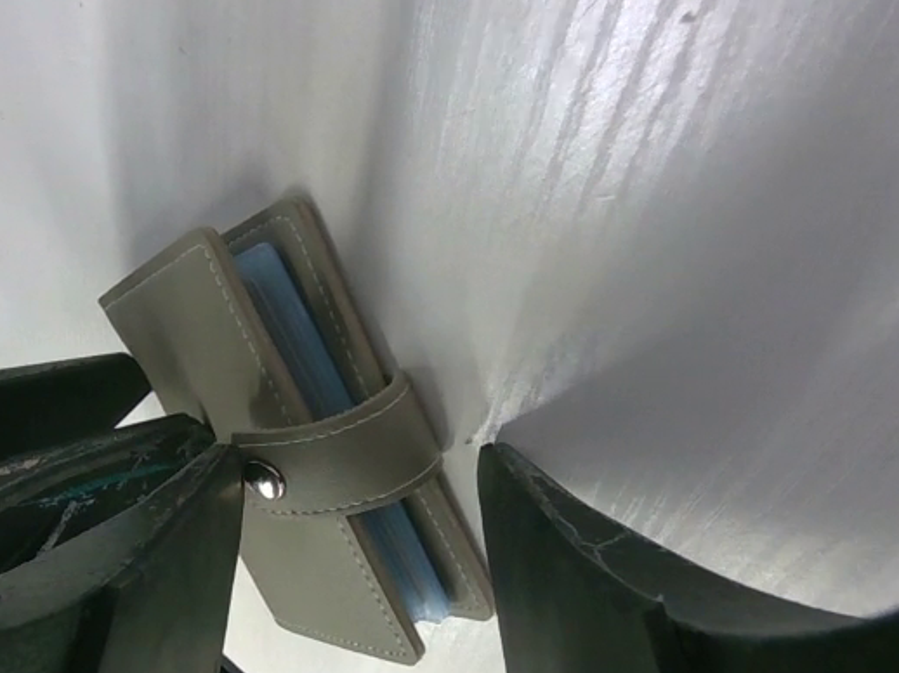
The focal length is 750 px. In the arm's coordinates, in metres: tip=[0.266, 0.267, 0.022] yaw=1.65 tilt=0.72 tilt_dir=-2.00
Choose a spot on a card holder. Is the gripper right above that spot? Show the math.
Card holder: pixel (358, 457)
Where the gripper would land: (362, 454)
Offset right in the picture ≈ -0.001 m
Offset up in the picture ≈ -0.002 m
Picture right, in the arm's axes = (cos(yaw), sin(yaw)) = (cos(1.65), sin(1.65)) = (-0.079, 0.997)
Picture up, in the arm's axes = (-sin(yaw), cos(yaw)) = (-0.997, -0.079)
Move = offset right × picture right + offset up × picture up = -0.001 × (-0.079, 0.997) + (-0.002) × (-0.997, -0.079) = (0.002, -0.001) m
New position = tip + move = (0.266, 0.267) + (0.002, -0.001) = (0.268, 0.266) m
Length of the move = √(0.002² + (-0.001)²) = 0.002 m
Lined up (within 0.02 m)? 0.002 < 0.02, so yes
